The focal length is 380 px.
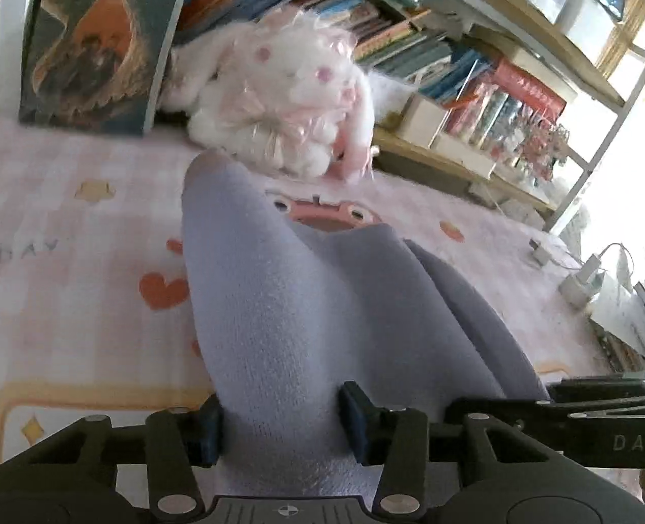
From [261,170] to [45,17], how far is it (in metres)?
0.309

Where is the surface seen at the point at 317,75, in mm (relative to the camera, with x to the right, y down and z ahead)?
(-1, -183, 342)

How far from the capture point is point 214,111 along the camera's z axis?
358 mm

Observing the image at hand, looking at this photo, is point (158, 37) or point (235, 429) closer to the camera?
point (235, 429)

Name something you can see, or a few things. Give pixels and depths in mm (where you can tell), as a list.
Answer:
- folded lavender fleece garment (289,306)
- upright book (101,36): 286 mm
- pink checked mat (9,235): 207 mm

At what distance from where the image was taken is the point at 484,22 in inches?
21.24

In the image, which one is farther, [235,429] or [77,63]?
[77,63]

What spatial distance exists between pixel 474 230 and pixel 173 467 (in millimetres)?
511

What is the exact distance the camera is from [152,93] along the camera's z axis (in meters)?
0.330

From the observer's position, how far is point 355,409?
0.363ft

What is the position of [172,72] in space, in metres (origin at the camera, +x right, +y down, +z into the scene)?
(-0.156, -0.210, 0.354)

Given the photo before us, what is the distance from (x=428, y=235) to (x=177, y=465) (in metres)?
0.404

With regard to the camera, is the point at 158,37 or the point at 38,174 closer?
the point at 38,174

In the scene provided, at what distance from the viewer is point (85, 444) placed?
0.226 feet

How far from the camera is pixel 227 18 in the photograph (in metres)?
0.391

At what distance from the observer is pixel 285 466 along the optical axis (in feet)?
0.332

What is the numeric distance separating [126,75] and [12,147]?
0.453 ft

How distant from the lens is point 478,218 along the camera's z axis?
545 mm
